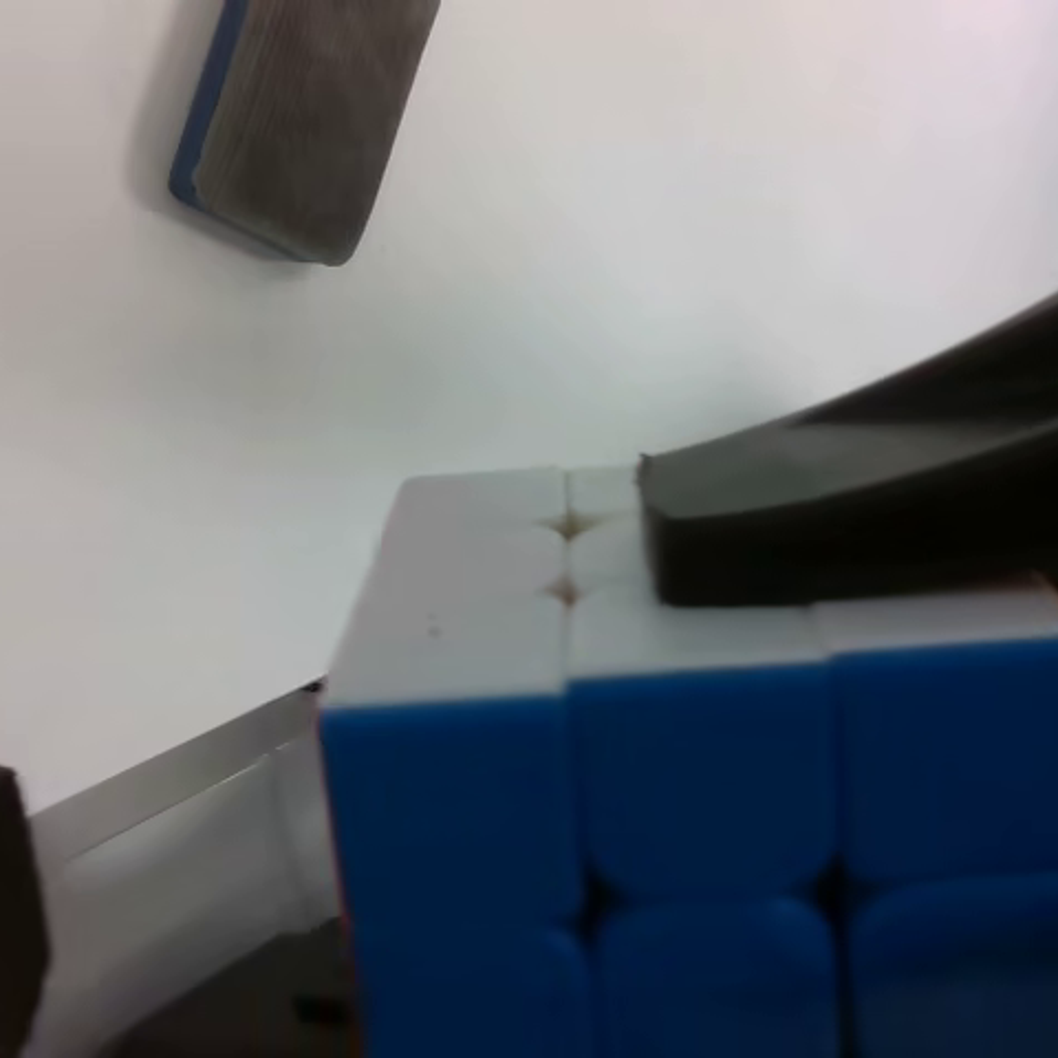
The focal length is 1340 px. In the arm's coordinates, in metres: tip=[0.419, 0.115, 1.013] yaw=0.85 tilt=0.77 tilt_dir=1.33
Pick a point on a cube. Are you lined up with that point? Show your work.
Cube: pixel (695, 979)
Where the gripper would land if it went straight down: (570, 844)
Gap right in the image ≈ 0.000 m
Gap up in the image ≈ -0.008 m
Image right, in the arm's axes = (cos(yaw), sin(yaw)) = (cos(0.85), sin(0.85)) = (0.660, 0.751)
Image up, in the arm's axes = (-sin(yaw), cos(yaw)) = (-0.751, 0.660)
Move = gap right · image right + gap up · image up = 0.000 · (0.660, 0.751) + (-0.008) · (-0.751, 0.660) = (0.006, -0.005) m
Goal = tip + move = (0.419, 0.115) + (0.006, -0.005) = (0.425, 0.110) m
Length of the move = √(0.006² + (-0.005)²) = 0.008 m
Lined up (within 0.02 m)? 0.008 < 0.02, so yes
